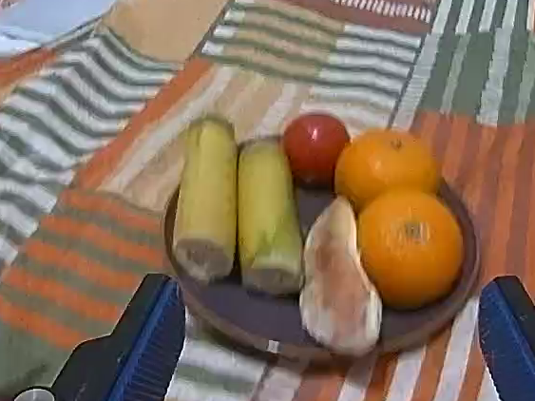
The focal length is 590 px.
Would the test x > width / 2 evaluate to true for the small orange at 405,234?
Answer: yes
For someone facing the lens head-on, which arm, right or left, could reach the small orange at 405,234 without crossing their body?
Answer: left
